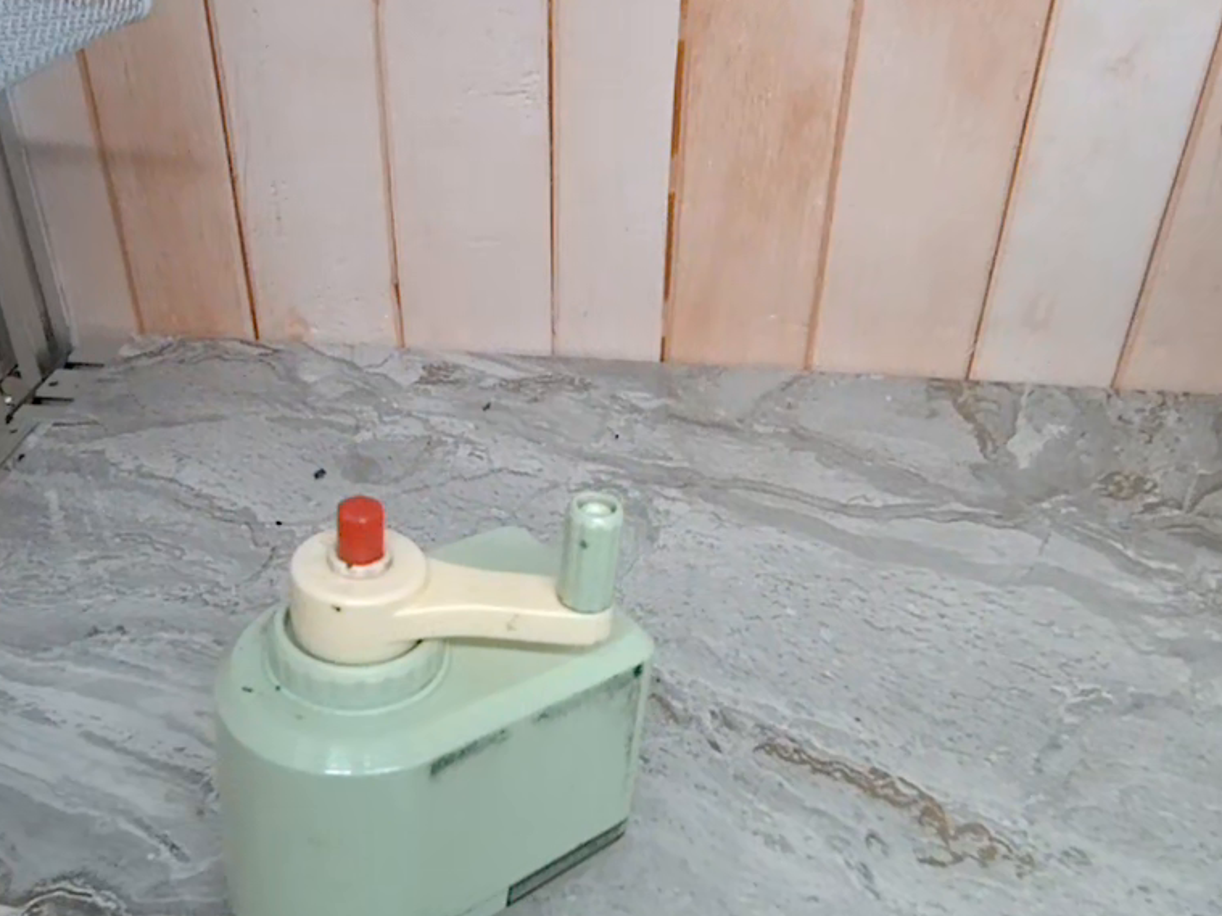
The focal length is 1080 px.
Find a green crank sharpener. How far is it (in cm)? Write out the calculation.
Position in the image: (435, 693)
Endpoints: (215, 737), (639, 731)
Size in the image = √((639 − 215)² + (737 − 731)²) = 424 px
Actual size ≈ 8.6 cm
Distance = focal length × actual size ÷ size in the image = 1080 × 8.6 ÷ 424 = 21.9 cm
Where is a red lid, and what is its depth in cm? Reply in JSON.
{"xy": [359, 525], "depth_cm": 19.7}
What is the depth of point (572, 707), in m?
0.217
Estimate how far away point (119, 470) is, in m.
0.387
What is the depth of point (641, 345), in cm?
46.9
